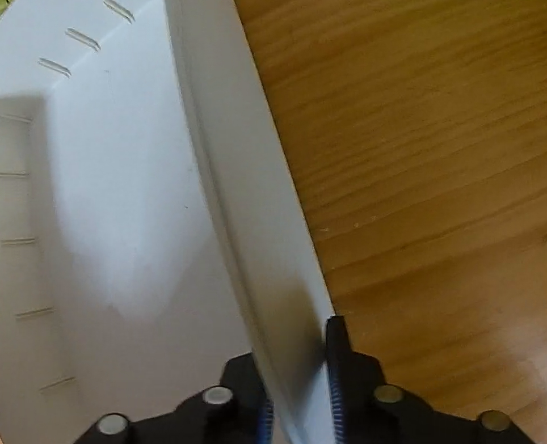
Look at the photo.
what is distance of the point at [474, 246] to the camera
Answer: approx. 139 millimetres
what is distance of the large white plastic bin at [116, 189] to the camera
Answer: approx. 213 millimetres
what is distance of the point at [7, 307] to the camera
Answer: approx. 209 millimetres
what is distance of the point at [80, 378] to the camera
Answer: approx. 236 millimetres
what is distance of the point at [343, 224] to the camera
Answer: approx. 162 millimetres
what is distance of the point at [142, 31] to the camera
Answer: approx. 206 millimetres
